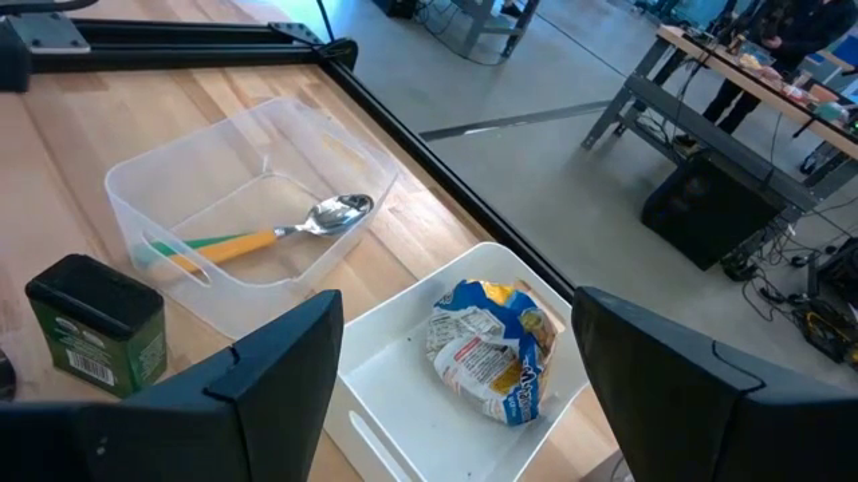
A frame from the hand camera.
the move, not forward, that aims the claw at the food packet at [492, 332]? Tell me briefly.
That's 4cm to the right and 11cm down.
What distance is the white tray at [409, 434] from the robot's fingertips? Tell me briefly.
approx 25cm
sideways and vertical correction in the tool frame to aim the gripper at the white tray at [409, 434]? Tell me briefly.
The gripper should go 2cm to the left and 19cm down.
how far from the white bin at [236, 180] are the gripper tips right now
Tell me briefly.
It's 37cm.
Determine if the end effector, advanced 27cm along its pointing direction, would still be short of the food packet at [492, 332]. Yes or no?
no
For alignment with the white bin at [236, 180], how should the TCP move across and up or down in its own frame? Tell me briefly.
Move the gripper 19cm to the left and 4cm down.
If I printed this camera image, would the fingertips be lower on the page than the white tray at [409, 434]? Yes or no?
No.
